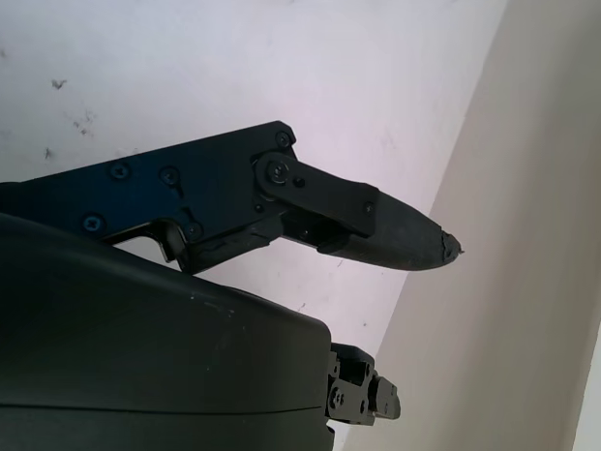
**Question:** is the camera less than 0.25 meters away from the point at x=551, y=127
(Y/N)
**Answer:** N

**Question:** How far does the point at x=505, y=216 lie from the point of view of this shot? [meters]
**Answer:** The camera is 0.541 meters from the point at x=505, y=216.

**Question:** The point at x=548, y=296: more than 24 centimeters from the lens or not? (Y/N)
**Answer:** Y

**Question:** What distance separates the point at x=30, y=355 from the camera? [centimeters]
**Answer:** Estimated at 4.9 centimeters.

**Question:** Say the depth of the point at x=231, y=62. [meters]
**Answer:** The depth is 0.244 meters.

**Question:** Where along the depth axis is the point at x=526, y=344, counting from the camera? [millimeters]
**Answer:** 475 millimeters from the camera.

